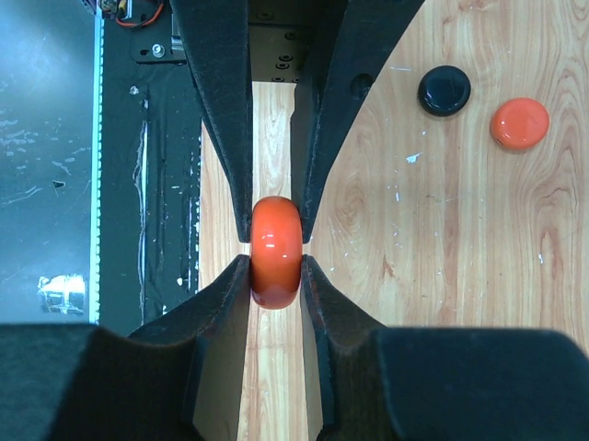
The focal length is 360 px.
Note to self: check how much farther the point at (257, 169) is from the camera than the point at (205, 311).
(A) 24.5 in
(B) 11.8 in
B
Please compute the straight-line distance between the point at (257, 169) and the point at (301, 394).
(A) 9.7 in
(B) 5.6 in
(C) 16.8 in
A
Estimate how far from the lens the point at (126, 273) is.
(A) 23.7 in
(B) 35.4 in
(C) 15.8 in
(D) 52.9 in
C
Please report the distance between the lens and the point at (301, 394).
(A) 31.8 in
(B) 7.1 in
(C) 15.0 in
C
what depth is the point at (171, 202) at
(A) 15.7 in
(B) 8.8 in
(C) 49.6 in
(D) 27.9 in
A
